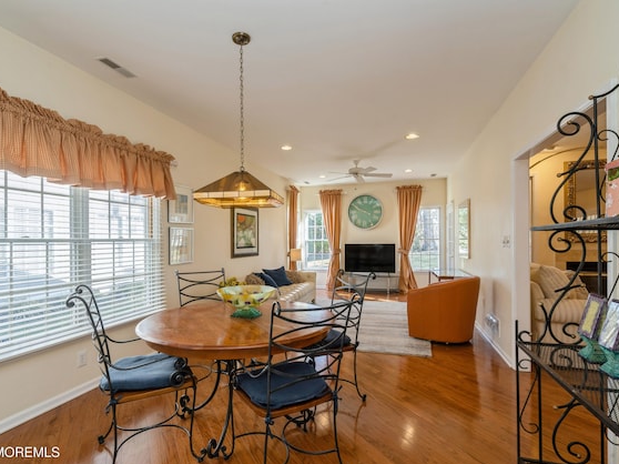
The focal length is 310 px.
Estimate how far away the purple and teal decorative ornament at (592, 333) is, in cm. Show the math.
Edges: (593, 294), (590, 363)
Physical span ≈ 28.7 cm
Span in the image = sqrt((593 - 590)^2 + (363 - 294)^2) = 69 px
Distance from the camera = focal length * physical span / span in the image = 310 * 28.7 / 69 = 128.9 cm
